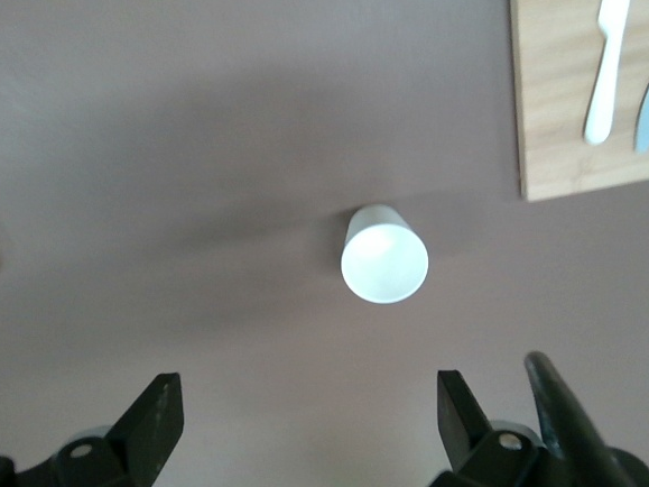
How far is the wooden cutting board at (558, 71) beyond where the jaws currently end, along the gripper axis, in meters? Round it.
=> 0.24 meters
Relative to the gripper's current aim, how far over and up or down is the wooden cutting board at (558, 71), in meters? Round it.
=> 0.21 meters to the right and 0.17 meters up
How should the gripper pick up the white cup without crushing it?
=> Grip its sides gently.
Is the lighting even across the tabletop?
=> No, soft shadows darken parts of the surface.
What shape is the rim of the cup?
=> Round, like a circle.
